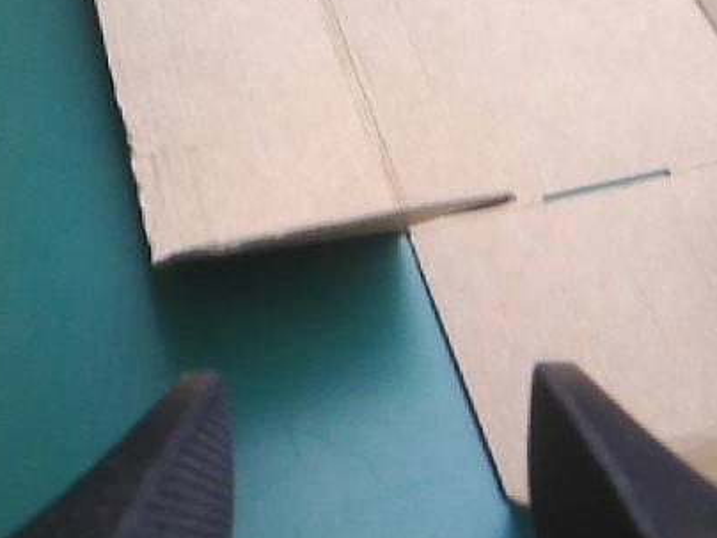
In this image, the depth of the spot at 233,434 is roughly 293 mm.
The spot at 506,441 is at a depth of 304 mm.
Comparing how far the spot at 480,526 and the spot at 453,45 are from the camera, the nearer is the spot at 480,526.
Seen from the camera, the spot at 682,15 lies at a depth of 406 mm.
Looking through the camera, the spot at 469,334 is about 319 mm away.
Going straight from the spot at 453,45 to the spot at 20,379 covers 219 mm.
